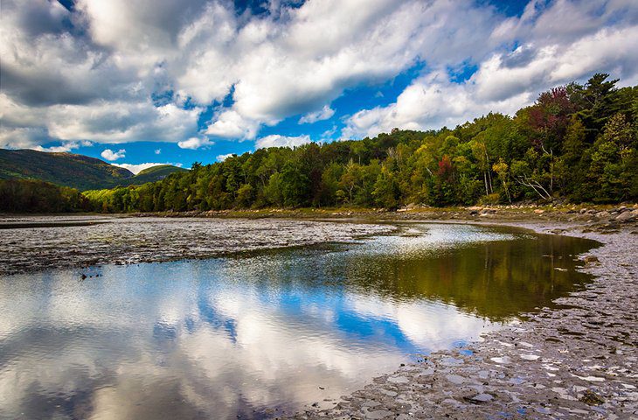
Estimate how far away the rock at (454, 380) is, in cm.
659.8
